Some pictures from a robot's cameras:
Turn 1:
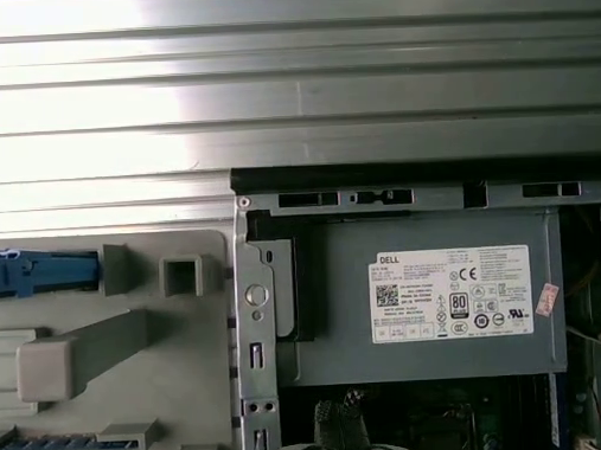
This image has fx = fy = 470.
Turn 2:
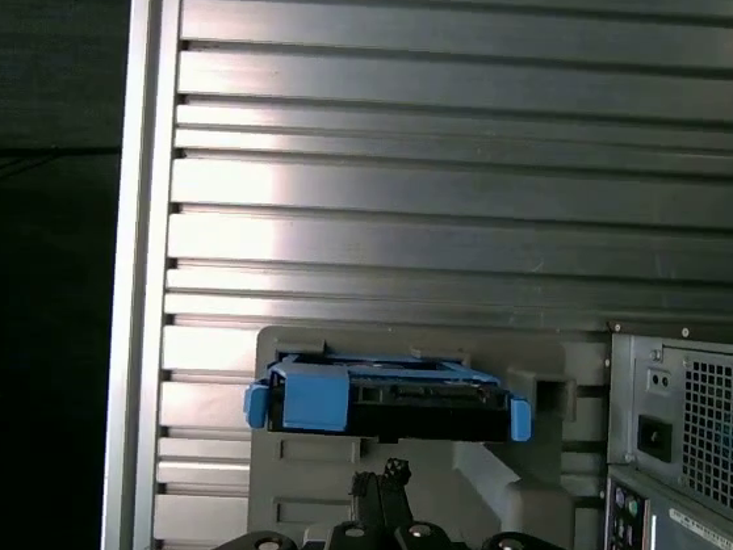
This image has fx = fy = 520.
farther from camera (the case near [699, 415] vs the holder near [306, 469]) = the holder
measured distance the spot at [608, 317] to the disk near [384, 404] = 23.8 centimetres
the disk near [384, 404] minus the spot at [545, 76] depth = -17.4 centimetres
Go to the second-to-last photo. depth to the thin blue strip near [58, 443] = 34.7 centimetres
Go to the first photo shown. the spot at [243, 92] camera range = 38.4 centimetres
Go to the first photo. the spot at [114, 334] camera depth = 30.1 centimetres
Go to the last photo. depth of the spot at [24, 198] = 114.8 centimetres
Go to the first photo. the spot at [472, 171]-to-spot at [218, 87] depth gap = 17.4 centimetres
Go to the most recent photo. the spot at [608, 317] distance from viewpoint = 38.1 centimetres
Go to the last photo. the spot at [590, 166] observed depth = 38.7 centimetres
